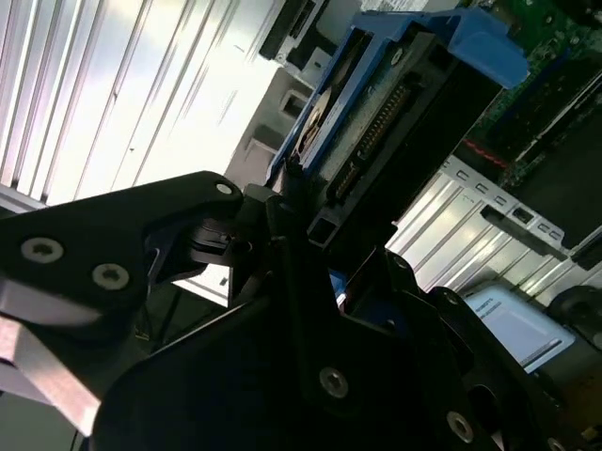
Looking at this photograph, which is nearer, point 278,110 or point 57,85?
point 278,110

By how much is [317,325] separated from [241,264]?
0.043m

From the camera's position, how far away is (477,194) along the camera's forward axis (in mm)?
314

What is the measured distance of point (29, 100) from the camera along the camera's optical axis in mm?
452

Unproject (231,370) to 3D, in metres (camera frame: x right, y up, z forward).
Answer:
(-0.012, -0.026, 0.065)

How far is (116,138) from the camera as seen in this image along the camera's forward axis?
476mm

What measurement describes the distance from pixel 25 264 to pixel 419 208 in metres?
0.507

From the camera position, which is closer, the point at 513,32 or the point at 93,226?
the point at 93,226

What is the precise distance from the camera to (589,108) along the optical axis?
428 mm

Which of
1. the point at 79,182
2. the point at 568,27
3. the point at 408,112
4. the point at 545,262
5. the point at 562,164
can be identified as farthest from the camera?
the point at 545,262

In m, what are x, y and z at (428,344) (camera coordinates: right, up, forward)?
(0.030, -0.028, 0.086)

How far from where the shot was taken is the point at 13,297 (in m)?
0.061

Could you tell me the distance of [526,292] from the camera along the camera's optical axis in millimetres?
598

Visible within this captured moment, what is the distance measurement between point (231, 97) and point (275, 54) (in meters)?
0.195

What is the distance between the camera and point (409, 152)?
0.109 metres

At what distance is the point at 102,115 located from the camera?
1.510 feet

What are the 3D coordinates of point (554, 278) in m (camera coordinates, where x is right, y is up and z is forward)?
(0.403, -0.086, 0.582)

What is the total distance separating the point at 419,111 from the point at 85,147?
0.495 meters

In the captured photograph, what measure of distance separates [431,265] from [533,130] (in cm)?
25.1

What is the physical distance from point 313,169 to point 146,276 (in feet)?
0.307

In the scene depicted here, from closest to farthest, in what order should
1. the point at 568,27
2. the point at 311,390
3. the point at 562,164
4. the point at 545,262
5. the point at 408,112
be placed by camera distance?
the point at 311,390
the point at 408,112
the point at 568,27
the point at 562,164
the point at 545,262

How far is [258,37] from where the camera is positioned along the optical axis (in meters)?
0.413

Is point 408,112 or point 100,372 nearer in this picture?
point 100,372
